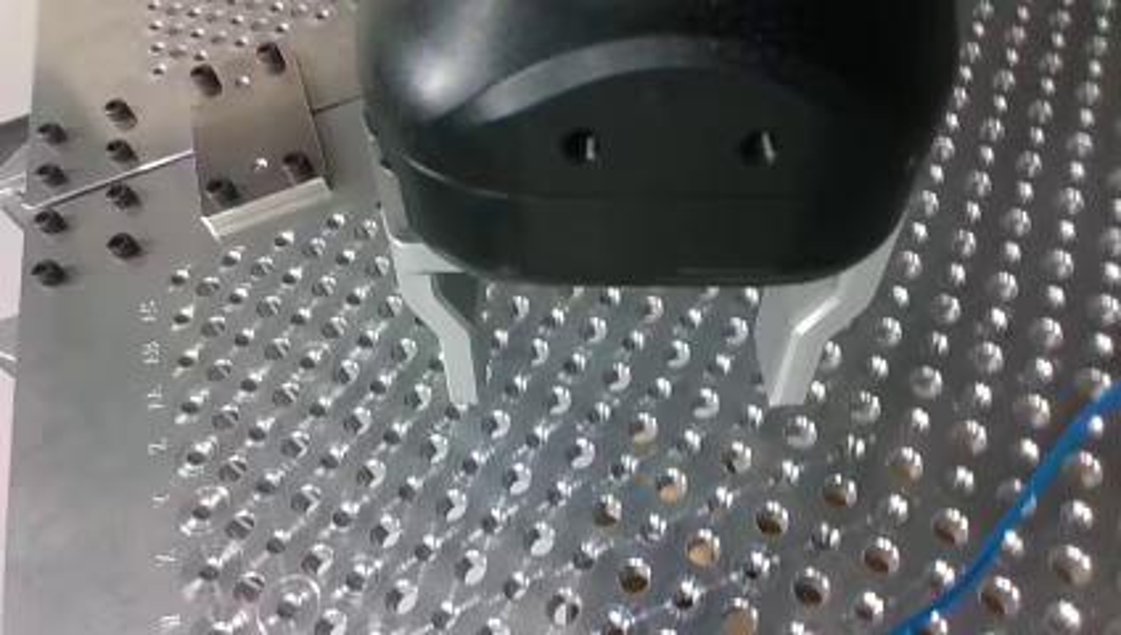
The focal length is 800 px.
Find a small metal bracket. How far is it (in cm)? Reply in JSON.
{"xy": [257, 152], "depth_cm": 32.5}
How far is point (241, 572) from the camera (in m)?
0.229
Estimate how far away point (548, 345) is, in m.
0.259
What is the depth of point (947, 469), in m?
0.217
